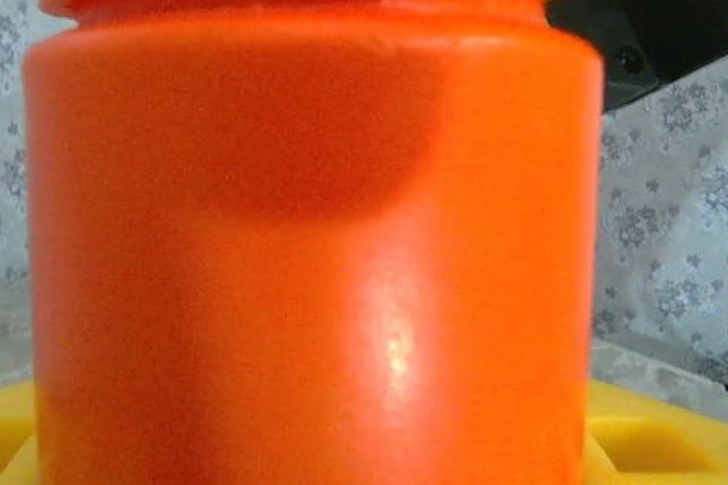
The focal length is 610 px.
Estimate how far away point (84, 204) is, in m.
0.048
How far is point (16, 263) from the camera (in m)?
0.619
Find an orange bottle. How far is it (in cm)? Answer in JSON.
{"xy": [315, 117], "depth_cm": 4.3}
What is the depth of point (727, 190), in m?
0.561
